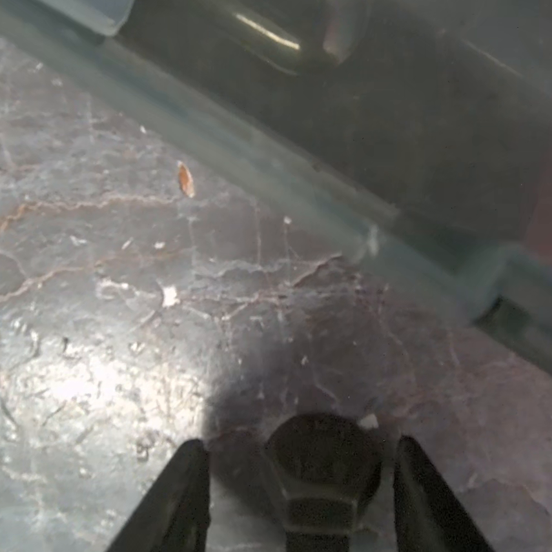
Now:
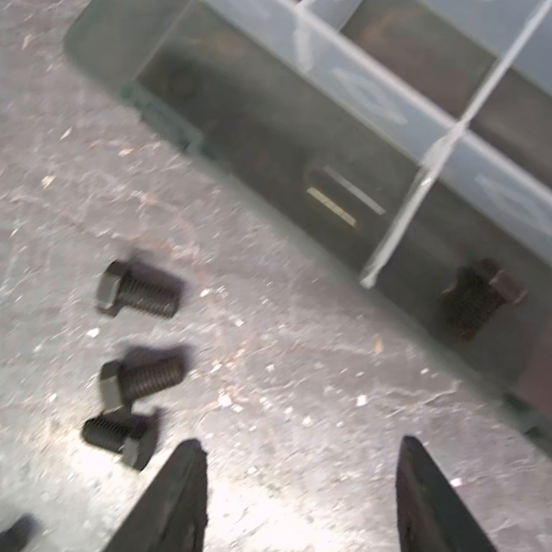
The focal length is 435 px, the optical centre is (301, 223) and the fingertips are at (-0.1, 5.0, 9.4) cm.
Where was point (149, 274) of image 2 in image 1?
out of view
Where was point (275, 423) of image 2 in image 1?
[11, 364]
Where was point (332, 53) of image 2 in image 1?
out of view
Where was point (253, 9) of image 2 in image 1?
out of view
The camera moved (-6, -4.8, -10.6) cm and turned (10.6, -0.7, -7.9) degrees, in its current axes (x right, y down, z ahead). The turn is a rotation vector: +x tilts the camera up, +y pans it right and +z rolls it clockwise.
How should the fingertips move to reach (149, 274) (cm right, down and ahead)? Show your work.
Match in image 1: out of view, so can't triangulate
Depth ≈ 21.4 cm
Right of the camera = (x - centre x) * depth / focal length = (149 - 301) * 21.4 / 435 = -7.5 cm
Down from the camera = (y - centre y) * depth / focal length = (274 - 223) * 21.4 / 435 = 2.5 cm
Offset = (right, down, depth) - fingertips = (-7.5, 2.5, 21.4) - (-0.1, 5.0, 9.4) = (-7.4, -2.5, 12.0) cm
Would the fingertips close on that exact spot? no
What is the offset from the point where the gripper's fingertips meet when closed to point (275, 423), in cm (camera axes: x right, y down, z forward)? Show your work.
Match in image 1: (11, 364)
Lens distortion: small
With the camera's turn undone = (11, 364) rotated by (-10.6, 0.7, 7.9) degrees = (-25, 412)
Shift in x = -25 - 275 = -300 px
Pixels from centre = -25 - 301 = -326 px
Depth = (focal length * move right - pixels from centre * move ahead) / shift = (435 * (-6) - (-326) * (-10.6)) / (-300) = (-2610 - 3455.6) / (-300) = -6065.6 / (-300) = 20.2 cm
Right of the camera ≈ -1.2 cm
Down from the camera ≈ 8.7 cm
Offset = (right, down, depth) - fingertips = (-1.2, 8.7, 20.2) - (-0.1, 5.0, 9.4) = (-1.1, 3.7, 10.8) cm
Would the fingertips close on that exact spot? no
